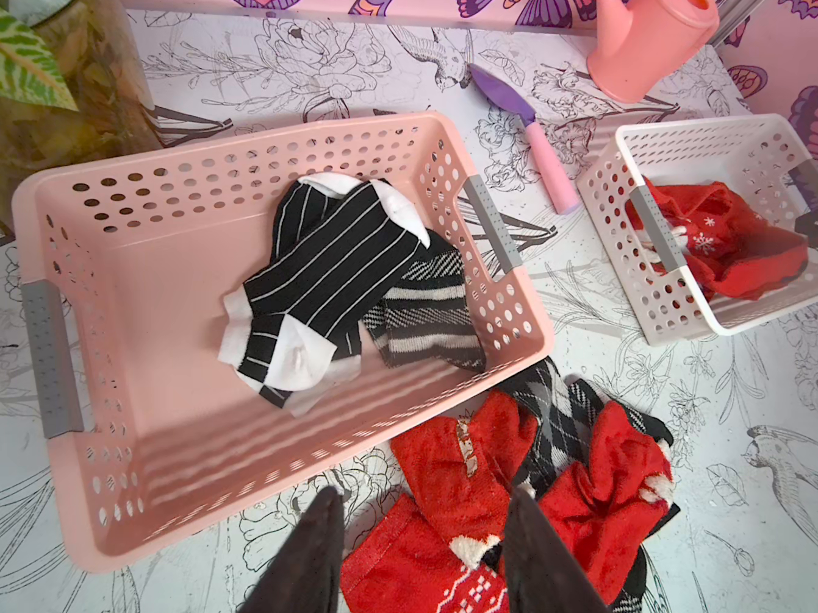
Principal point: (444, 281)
Operator: What translation, in mm, carries the fingertip point onto the pink handle? Express it along the camera axes: x right, y down, z forward.
Robot: [147, -137, 348]
